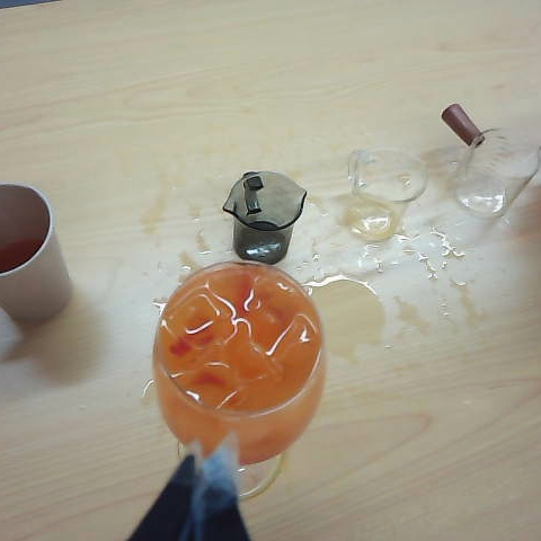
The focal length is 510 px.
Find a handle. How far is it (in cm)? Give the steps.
Position in the image: (454, 115)
Opposite edges: (446, 108), (475, 136)
Size in the image = √((475 − 446)² + (136 − 108)²) = 40 px
Physical size ≈ 4.0 cm
Depth = focal length × physical size / size in the image = 510 × 4.0 / 40 = 51.0 cm
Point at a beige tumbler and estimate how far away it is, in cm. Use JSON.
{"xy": [18, 269], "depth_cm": 32.7}
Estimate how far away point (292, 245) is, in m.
0.456
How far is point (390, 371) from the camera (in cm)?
40.1
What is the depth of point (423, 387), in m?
0.396
